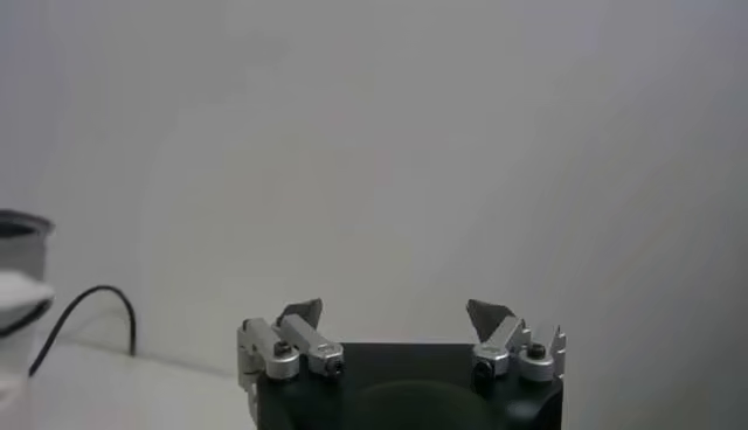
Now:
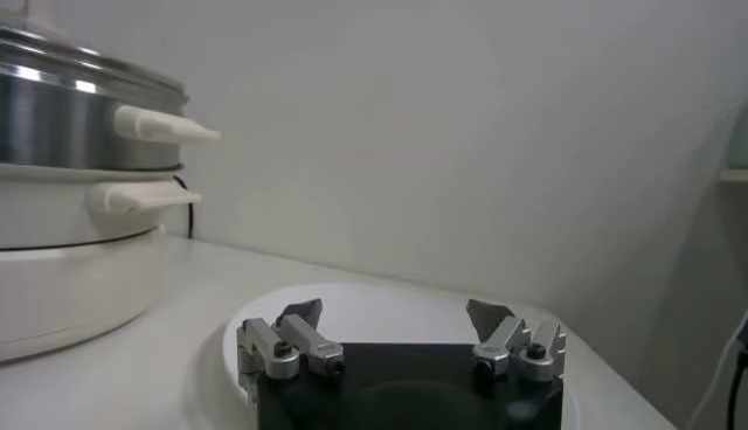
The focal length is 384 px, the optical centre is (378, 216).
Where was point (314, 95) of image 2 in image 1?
[265, 186]
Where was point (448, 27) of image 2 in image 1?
[416, 98]
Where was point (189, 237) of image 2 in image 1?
[131, 354]
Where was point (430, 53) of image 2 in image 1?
[397, 130]
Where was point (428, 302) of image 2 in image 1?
out of view
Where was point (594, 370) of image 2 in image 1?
out of view
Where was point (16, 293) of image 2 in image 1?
out of view
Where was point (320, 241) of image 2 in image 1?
hidden
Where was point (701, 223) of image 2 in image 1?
out of view
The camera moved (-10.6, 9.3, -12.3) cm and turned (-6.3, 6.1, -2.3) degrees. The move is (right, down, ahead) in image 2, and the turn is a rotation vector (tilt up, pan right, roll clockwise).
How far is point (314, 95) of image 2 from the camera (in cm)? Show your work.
Match in image 1: (265, 186)
Lens distortion: small
Without the rotation = (265, 186) rotated by (6.3, -6.1, 2.3) degrees = (219, 135)
Disparity in x = 219 - 314 = -95 px
Pixels from centre = 219 - 378 = -159 px
Depth = (focal length * move right - pixels from centre * move ahead) / disparity = (384 * (-10.6) - (-159) * (-12.3)) / (-95) = (-4070.4 - 1955.7) / (-95) = -6026.1 / (-95) = 63.4 cm
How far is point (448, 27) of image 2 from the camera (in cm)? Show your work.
Match in image 1: (416, 98)
Lens distortion: small
Without the rotation = (416, 98) rotated by (6.3, -6.1, 2.3) degrees = (381, 52)
Disparity in x = 381 - 448 = -67 px
Pixels from centre = 381 - 378 = 3 px
Depth = (focal length * move right - pixels from centre * move ahead) / disparity = (384 * (-10.6) - 3 * (-12.3)) / (-67) = (-4070.4 - (-36.9)) / (-67) = -4033.5 / (-67) = 60.2 cm
